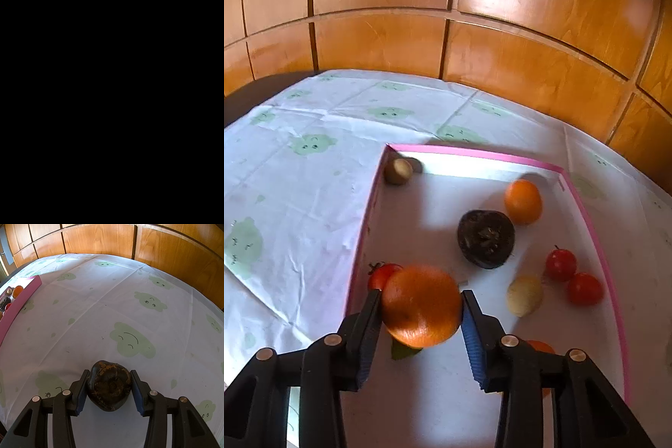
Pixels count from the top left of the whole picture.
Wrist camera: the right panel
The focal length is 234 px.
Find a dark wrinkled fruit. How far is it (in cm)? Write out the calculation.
Position in the image: (485, 238)
Endpoints: (484, 269), (486, 210)
Size in pixels = √((486 − 484)² + (269 − 210)²) = 59 px
Actual size ≈ 4.2 cm
Depth = focal length × actual size ÷ size in pixels = 234 × 4.2 ÷ 59 = 16.7 cm
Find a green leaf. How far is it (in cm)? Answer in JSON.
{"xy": [404, 351], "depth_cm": 12.7}
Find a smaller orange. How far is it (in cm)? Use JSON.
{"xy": [522, 200], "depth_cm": 17.6}
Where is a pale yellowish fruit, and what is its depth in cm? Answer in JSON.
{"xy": [523, 295], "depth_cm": 13.4}
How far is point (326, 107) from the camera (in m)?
0.313
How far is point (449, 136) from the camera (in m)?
0.267
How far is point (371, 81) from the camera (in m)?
0.383
